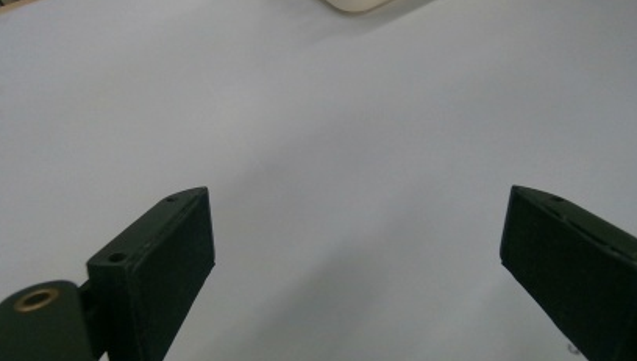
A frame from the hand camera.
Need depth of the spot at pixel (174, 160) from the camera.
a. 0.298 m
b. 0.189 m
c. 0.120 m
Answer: b.
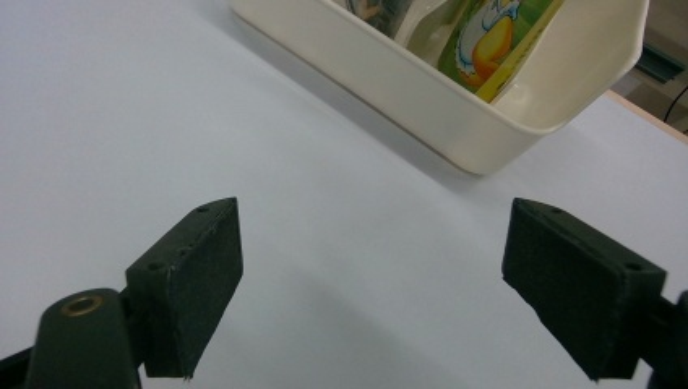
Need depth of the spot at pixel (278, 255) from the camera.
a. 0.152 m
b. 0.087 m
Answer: a.
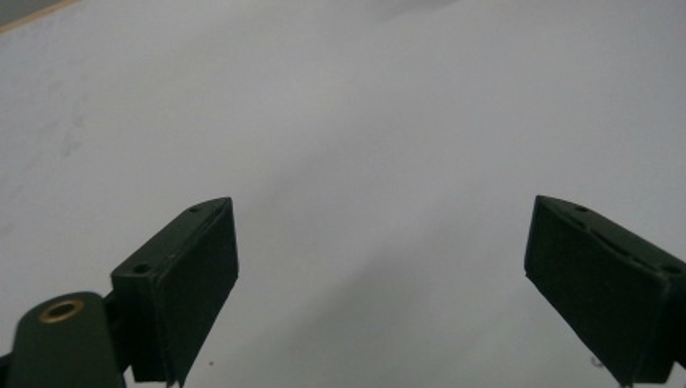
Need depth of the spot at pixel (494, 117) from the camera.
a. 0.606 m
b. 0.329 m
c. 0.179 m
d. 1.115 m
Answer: c.
